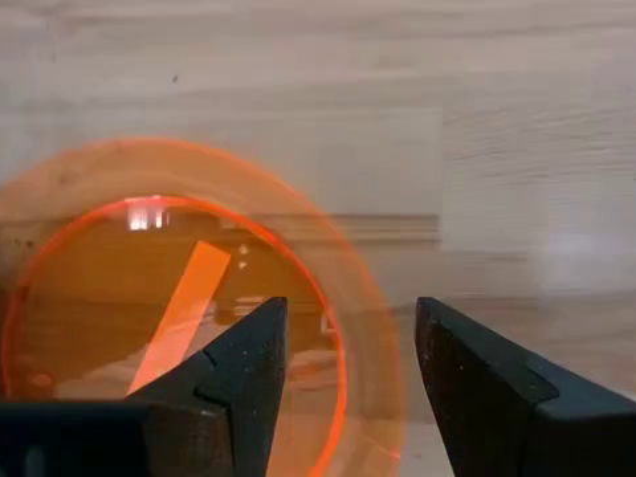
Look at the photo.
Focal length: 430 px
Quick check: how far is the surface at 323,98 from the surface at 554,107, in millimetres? Approximately 68 millimetres
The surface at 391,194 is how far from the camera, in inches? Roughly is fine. Approximately 5 inches
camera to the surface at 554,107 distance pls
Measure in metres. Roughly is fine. Approximately 0.13 metres
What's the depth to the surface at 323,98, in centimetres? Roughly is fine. Approximately 13 centimetres
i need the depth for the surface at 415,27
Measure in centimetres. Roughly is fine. Approximately 13 centimetres
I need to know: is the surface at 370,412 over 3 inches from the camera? Yes
